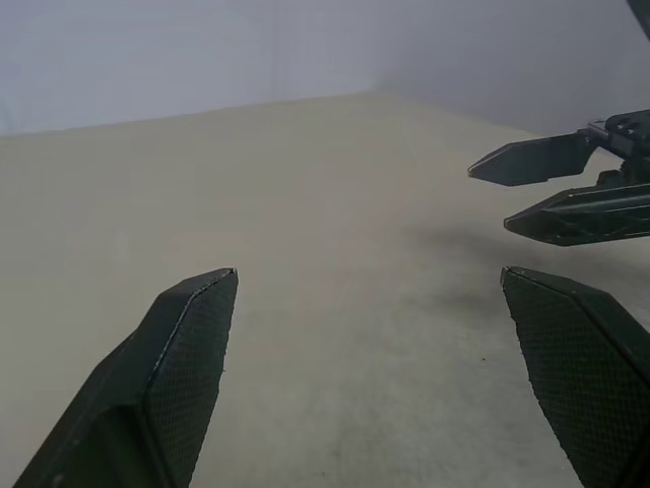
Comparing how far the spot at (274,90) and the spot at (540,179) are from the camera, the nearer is the spot at (540,179).
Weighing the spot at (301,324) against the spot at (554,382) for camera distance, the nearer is the spot at (554,382).
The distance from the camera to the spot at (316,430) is 0.165 m.
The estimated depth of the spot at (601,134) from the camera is 0.211 m.
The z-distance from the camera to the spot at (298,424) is 0.166 m.
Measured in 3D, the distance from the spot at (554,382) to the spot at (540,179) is 0.191 m.
